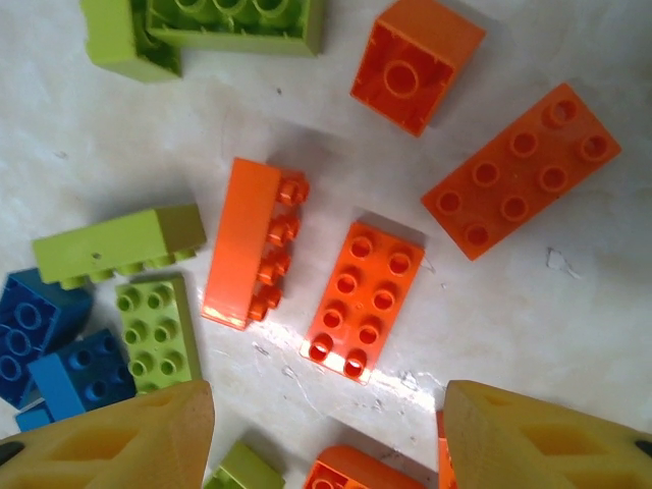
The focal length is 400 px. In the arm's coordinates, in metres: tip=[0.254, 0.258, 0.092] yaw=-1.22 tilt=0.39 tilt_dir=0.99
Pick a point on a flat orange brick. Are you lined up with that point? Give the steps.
Flat orange brick: pixel (365, 295)
Spot straight below the gripper: (369, 310)
Gap right in the image: about -0.001 m
Gap up in the image: about 0.006 m
Image right, in the arm's axes = (cos(yaw), sin(yaw)) = (cos(-1.22), sin(-1.22)) = (0.344, -0.939)
Image up, in the arm's axes = (-sin(yaw), cos(yaw)) = (0.939, 0.344)
Move = gap right * image right + gap up * image up = -0.001 * (0.344, -0.939) + 0.006 * (0.939, 0.344) = (0.005, 0.003) m
New position = tip + move = (0.254, 0.258) + (0.005, 0.003) = (0.259, 0.261) m
Length of the move = sqrt(0.005^2 + 0.003^2) = 0.006 m
Lined up (within 0.02 m)? 0.006 < 0.02, so yes
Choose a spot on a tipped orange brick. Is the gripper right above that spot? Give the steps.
Tipped orange brick: pixel (245, 245)
Spot straight below the gripper: (369, 310)
Gap right in the image: about -0.043 m
Gap up in the image: about 0.028 m
Image right, in the arm's axes = (cos(yaw), sin(yaw)) = (cos(-1.22), sin(-1.22)) = (0.344, -0.939)
Image up, in the arm's axes = (-sin(yaw), cos(yaw)) = (0.939, 0.344)
Move = gap right * image right + gap up * image up = -0.043 * (0.344, -0.939) + 0.028 * (0.939, 0.344) = (0.012, 0.050) m
New position = tip + move = (0.254, 0.258) + (0.012, 0.050) = (0.266, 0.308) m
Length of the move = sqrt(0.012^2 + 0.050^2) = 0.051 m
Lined up (within 0.02 m)? 0.051 >= 0.02, so no
